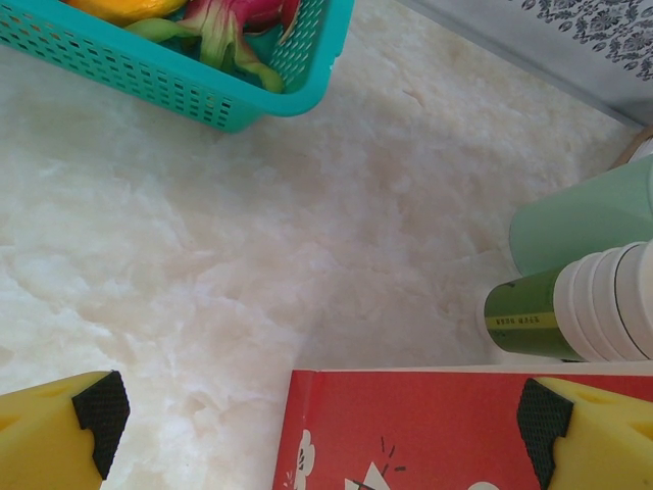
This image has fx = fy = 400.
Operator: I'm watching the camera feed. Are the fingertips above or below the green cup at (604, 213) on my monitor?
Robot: Below
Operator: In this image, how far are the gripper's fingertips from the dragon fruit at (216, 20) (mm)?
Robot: About 288mm
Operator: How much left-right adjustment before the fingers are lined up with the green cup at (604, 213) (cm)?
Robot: 23.6cm right
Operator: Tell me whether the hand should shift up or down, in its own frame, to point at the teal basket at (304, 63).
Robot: Up
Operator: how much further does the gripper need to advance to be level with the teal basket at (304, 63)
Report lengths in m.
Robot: About 0.222m
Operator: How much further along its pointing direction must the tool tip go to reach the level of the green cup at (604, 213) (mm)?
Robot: About 244mm
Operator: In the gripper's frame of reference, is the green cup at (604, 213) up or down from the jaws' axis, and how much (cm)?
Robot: 4.8cm down
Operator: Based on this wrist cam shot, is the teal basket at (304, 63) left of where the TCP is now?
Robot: Yes
